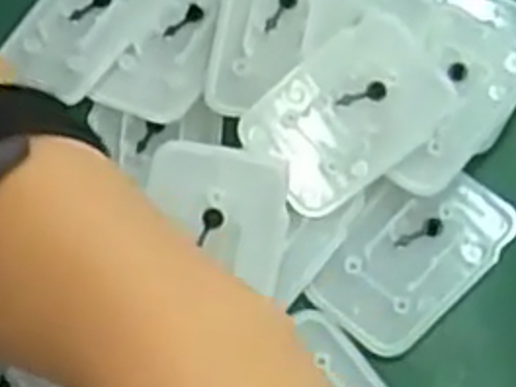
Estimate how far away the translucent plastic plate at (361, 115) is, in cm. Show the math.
Edge pixels: (288, 202), (447, 78)
Actual size ≈ 6.7 cm
Size in pixels = √((447 - 288)² + (202 - 78)²) = 202 px
Focal length ≈ 1090 px
Depth = focal length · actual size / size in pixels = 1090 · 6.7 / 202 = 36.2 cm
